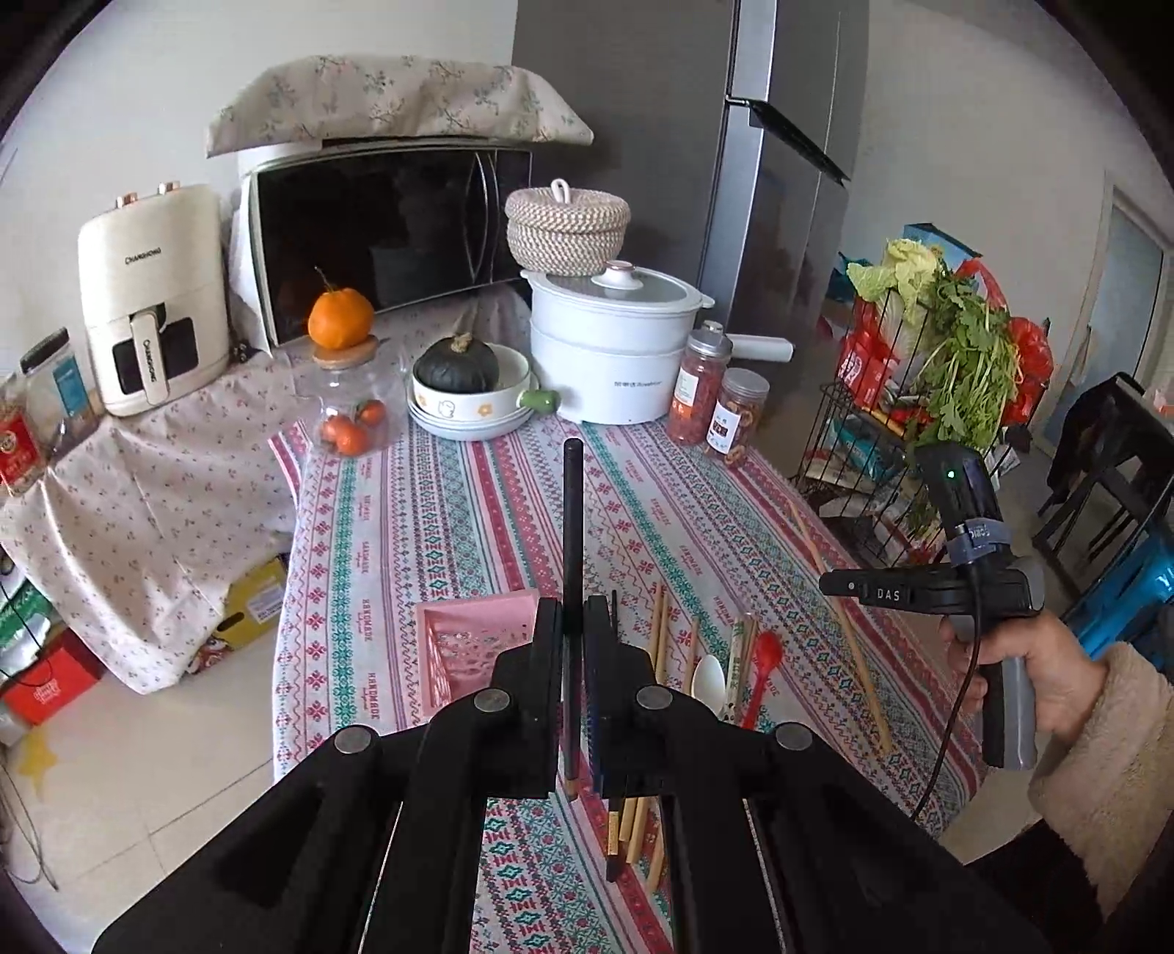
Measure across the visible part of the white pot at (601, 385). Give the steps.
Real size ≈ 18.5 cm
Edges: (535, 369), (671, 391)
Size in the image = sqrt((671 - 535)^2 + (391 - 369)^2) = 138 px
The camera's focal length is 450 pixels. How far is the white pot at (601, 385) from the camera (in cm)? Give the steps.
Distance = focal length * real size / size in the image = 450 * 18.5 / 138 = 60.3 cm
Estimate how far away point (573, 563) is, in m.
0.133
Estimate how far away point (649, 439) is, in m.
0.600
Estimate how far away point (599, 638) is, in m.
0.099
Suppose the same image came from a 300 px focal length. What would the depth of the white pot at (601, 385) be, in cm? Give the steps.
Distance = focal length * real size / size in the image = 300 * 18.5 / 138 = 40.2 cm
